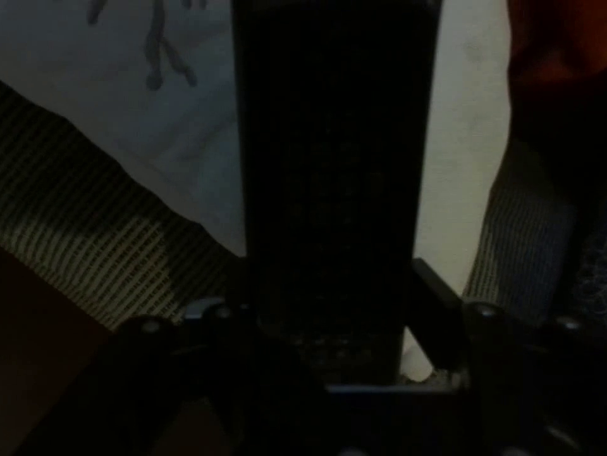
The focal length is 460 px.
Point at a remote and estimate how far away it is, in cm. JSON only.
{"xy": [335, 159], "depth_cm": 12.3}
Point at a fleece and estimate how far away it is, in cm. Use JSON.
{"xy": [574, 38], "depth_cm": 38.6}
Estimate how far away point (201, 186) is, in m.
0.172
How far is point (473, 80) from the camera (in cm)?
21.3
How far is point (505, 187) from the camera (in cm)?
48.3
